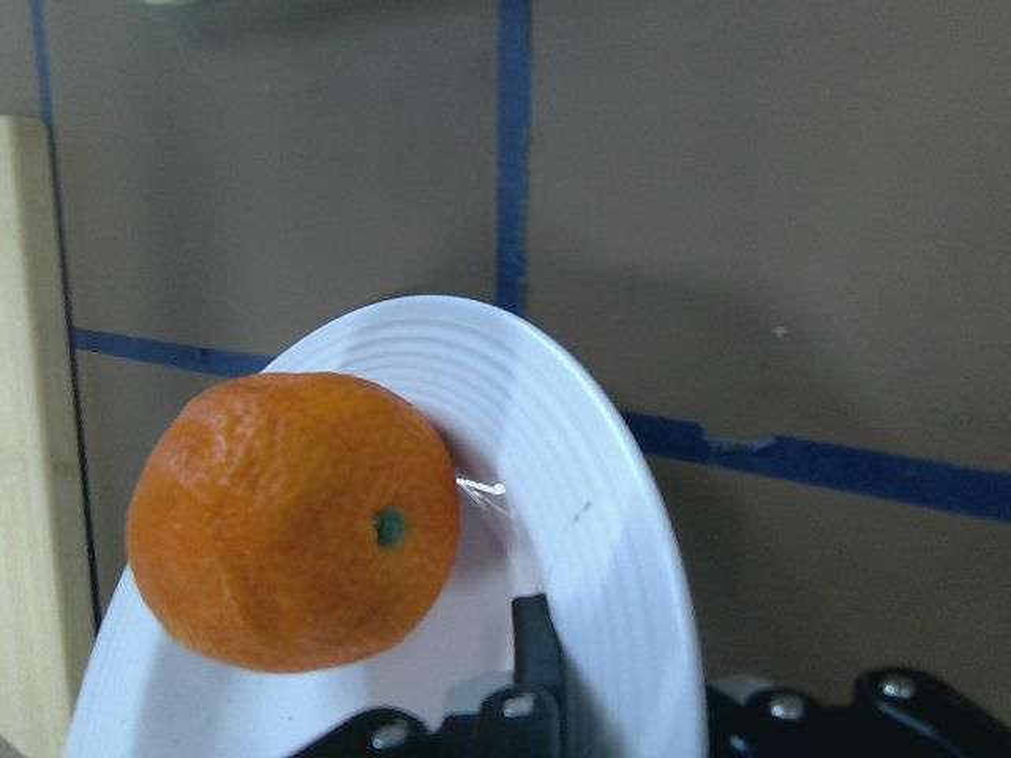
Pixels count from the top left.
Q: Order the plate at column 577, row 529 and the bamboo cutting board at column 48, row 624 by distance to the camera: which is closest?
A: The plate.
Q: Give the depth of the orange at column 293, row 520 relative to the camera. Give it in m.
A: That's 0.145 m.
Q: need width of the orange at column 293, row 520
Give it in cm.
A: 7.8 cm, roughly.
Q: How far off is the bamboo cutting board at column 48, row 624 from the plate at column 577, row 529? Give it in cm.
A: About 35.2 cm, straight-line.
